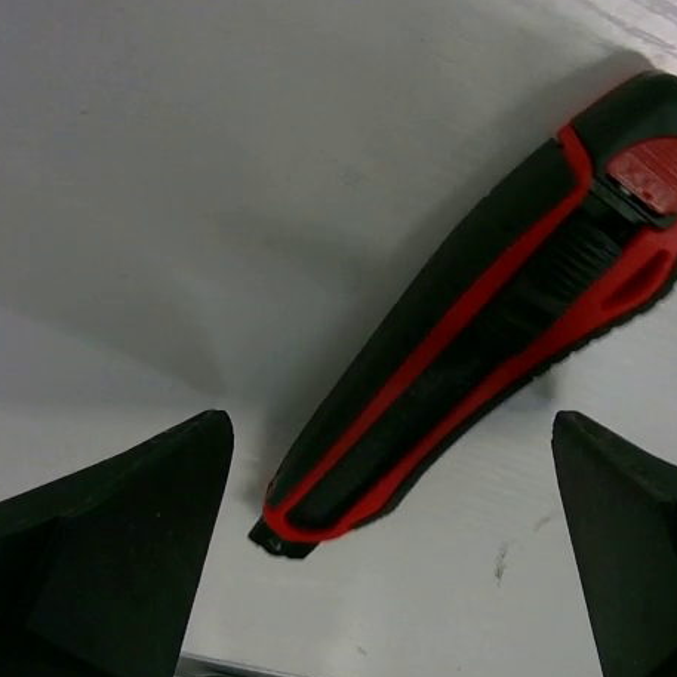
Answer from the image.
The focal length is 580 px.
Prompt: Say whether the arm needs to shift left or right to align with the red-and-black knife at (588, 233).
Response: Right

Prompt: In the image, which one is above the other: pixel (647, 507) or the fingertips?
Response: The fingertips

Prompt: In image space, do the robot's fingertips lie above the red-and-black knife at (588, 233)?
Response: No

